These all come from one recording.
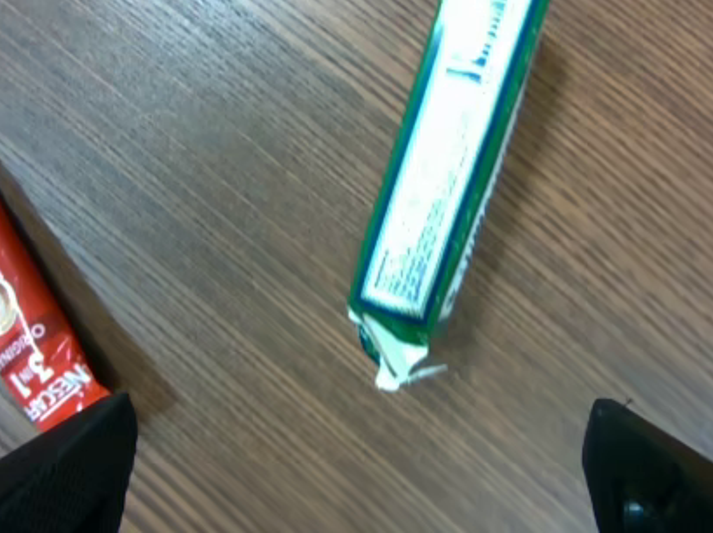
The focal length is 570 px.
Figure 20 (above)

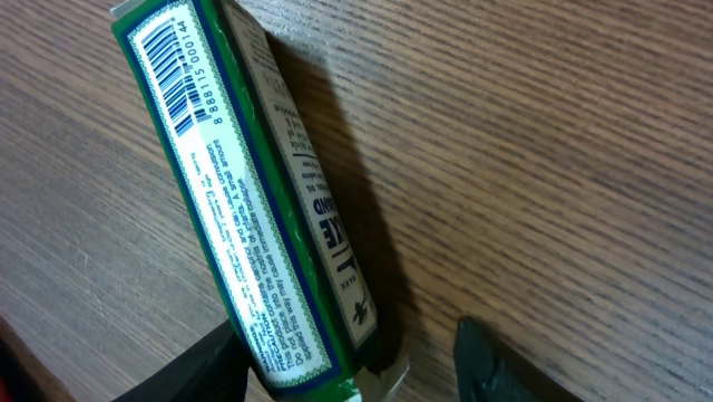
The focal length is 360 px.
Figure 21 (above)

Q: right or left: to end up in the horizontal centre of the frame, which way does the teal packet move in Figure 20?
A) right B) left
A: B)
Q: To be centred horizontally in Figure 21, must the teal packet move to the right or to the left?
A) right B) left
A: A)
